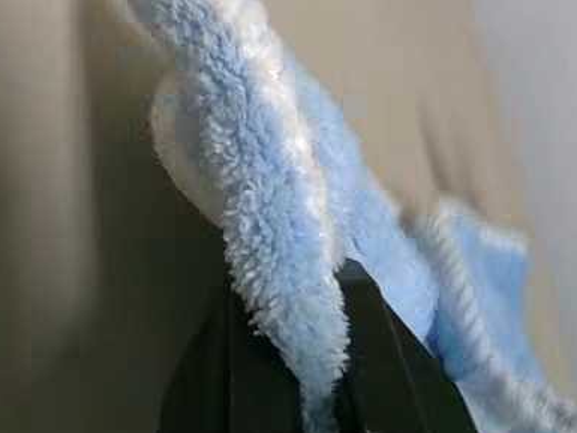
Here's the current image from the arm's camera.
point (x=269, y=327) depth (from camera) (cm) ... 6.5
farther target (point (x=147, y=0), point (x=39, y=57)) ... point (x=39, y=57)
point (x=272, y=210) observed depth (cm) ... 6.8
